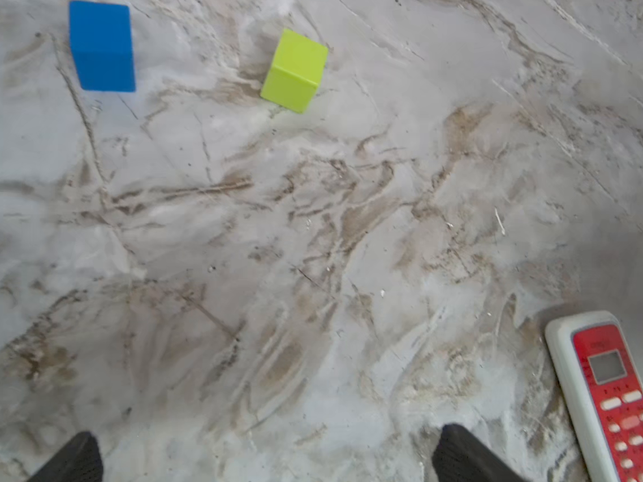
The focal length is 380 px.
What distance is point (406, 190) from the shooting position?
26.6cm

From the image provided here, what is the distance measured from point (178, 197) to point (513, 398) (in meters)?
0.230

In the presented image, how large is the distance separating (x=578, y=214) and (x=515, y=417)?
0.525 feet

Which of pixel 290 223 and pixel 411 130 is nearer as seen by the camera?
pixel 290 223

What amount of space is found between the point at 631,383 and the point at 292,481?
22.4 cm

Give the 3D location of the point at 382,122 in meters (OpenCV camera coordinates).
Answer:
(0.040, -0.077, 0.275)

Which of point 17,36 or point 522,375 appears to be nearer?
point 17,36

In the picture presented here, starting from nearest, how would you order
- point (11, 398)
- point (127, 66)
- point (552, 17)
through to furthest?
1. point (11, 398)
2. point (127, 66)
3. point (552, 17)

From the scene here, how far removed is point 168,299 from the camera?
188 mm

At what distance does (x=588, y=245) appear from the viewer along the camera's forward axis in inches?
12.55

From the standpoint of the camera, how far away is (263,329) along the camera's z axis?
20.3 cm

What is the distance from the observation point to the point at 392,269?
0.245 meters

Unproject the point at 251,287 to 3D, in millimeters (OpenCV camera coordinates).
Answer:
(-39, 24, 207)

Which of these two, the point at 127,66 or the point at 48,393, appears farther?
the point at 127,66

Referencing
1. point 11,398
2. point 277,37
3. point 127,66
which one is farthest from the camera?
point 277,37

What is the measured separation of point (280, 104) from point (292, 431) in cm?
18.0

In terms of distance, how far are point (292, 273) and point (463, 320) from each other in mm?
115

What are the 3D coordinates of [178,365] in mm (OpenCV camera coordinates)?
(-71, 58, 182)

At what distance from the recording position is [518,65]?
349 millimetres

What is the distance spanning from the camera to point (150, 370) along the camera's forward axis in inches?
6.94

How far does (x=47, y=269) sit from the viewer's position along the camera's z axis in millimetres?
169

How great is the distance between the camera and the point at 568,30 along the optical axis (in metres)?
0.392

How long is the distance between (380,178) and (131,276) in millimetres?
165
